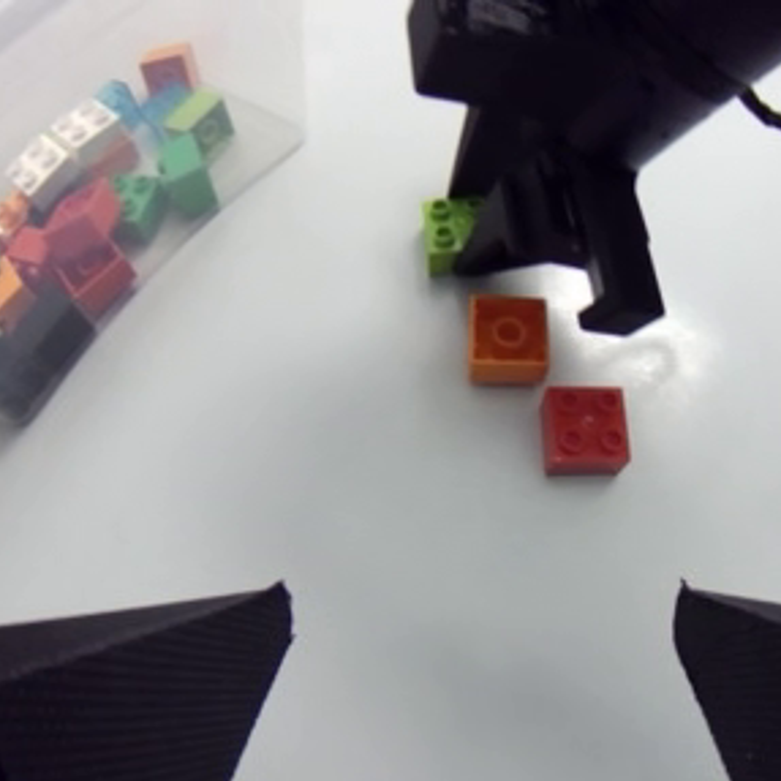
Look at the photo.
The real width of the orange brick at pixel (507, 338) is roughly 33 mm.
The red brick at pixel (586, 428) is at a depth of 239 mm.
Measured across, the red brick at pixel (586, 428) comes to 34 mm.
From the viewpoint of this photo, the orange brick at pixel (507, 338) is 257 mm away.
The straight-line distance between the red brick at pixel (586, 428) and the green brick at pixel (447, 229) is 110 mm.
